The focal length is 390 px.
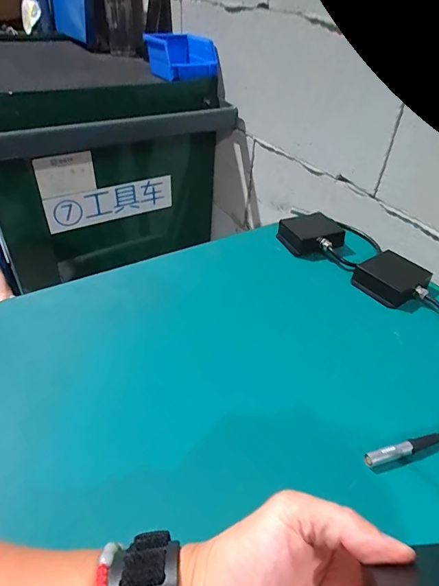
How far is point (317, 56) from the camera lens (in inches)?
22.15

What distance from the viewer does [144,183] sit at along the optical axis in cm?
81.3

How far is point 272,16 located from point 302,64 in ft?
0.312

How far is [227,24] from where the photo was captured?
2.278ft

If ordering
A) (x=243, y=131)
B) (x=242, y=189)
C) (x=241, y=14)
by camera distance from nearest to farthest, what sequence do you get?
1. (x=241, y=14)
2. (x=243, y=131)
3. (x=242, y=189)

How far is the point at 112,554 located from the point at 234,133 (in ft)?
2.428

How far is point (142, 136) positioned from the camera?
0.715 metres

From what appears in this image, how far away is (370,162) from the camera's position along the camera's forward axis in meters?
0.547

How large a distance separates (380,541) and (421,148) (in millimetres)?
462

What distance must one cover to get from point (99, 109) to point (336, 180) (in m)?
0.438

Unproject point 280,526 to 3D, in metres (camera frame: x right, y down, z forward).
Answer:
(0.030, 0.116, 0.193)

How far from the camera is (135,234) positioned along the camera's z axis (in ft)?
3.887

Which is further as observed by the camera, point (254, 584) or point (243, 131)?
point (243, 131)

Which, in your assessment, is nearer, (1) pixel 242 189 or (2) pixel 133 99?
(2) pixel 133 99

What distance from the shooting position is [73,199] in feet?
2.501

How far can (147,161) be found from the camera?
793 millimetres

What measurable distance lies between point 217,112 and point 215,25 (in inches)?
5.92

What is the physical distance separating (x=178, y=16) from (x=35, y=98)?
1.333 feet

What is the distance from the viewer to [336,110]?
1.871 feet

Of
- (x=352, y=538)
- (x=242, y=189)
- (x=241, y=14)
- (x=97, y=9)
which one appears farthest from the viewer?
(x=97, y=9)

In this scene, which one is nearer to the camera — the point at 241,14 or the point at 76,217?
the point at 241,14

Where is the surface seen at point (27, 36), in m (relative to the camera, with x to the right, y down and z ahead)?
(-0.577, -0.771, 1.165)

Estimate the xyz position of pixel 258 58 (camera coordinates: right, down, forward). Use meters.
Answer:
(0.068, -0.405, 0.672)
